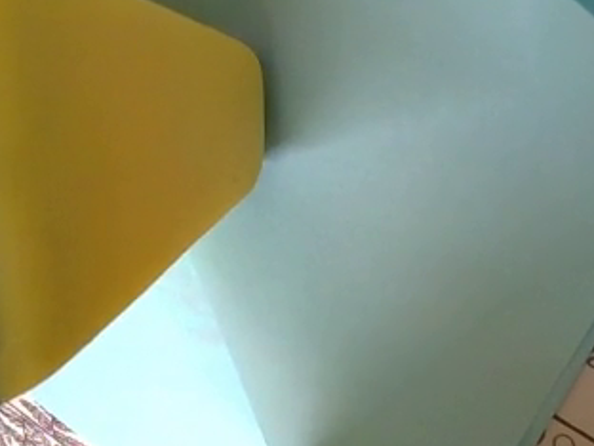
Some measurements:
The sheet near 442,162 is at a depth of 7.5cm.
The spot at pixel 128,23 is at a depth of 6.1cm.
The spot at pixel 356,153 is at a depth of 8.0cm.
